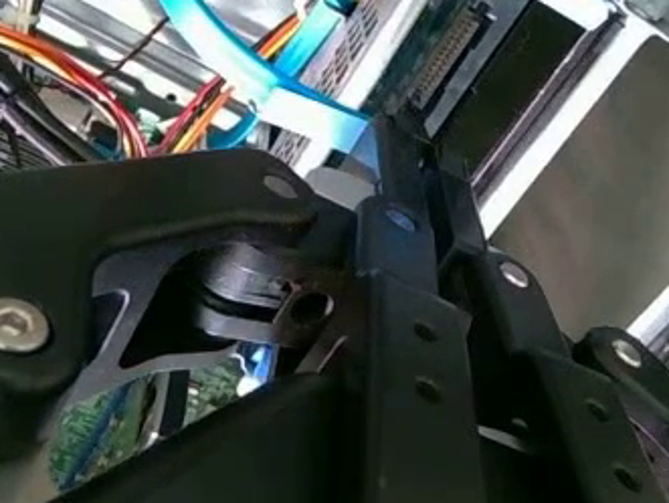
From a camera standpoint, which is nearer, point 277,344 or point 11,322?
point 11,322

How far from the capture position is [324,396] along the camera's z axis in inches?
3.44

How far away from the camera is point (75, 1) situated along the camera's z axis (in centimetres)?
30.1

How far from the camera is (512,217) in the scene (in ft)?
0.984

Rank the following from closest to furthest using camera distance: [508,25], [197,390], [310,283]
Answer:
[310,283] < [508,25] < [197,390]

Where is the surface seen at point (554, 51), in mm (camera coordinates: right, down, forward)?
(43, -39, 155)

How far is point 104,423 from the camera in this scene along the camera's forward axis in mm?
383

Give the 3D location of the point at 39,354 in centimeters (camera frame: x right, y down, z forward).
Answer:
(-2.6, 0.9, 7.2)

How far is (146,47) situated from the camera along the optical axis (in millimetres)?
310

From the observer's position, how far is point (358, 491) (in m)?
0.070

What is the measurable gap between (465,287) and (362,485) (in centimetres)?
5.6

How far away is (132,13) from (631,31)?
0.684 ft

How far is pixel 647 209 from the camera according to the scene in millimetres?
218

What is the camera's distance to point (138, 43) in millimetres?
310

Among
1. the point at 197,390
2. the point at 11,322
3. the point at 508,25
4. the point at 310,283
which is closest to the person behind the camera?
the point at 11,322

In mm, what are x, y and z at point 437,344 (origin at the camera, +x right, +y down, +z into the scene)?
(12, 11, 92)

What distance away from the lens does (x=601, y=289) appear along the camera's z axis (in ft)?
0.739

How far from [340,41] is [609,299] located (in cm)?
10.1

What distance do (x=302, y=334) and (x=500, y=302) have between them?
29mm

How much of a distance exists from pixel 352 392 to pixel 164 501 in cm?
2.4

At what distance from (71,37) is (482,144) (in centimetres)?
20.1

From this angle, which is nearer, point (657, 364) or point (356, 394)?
point (356, 394)

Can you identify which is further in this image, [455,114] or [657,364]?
[455,114]
